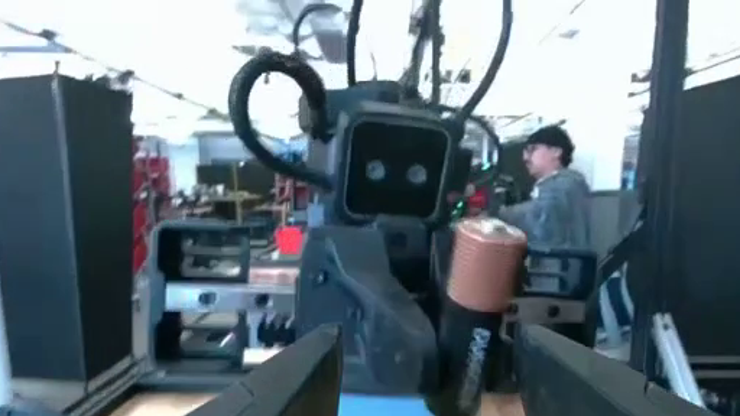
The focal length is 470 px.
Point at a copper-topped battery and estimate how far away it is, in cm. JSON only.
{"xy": [490, 246], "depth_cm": 11.6}
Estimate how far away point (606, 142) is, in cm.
365.2
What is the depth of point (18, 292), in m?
2.765
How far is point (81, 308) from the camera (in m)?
2.774
